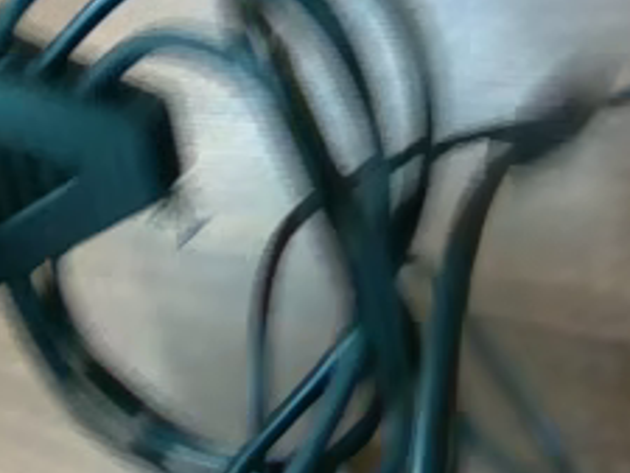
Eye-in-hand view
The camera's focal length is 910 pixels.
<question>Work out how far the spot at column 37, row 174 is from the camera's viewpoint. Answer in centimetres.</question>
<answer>~14.4 cm</answer>
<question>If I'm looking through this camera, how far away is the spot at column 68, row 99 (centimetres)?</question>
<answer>~14.0 cm</answer>
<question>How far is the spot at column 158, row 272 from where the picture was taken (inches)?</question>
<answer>~13.8 in</answer>
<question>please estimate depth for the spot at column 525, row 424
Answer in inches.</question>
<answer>~10.0 in</answer>
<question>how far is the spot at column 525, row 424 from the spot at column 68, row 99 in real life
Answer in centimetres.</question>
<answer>~16.5 cm</answer>
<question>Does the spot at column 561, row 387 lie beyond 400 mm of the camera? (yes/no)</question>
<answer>no</answer>
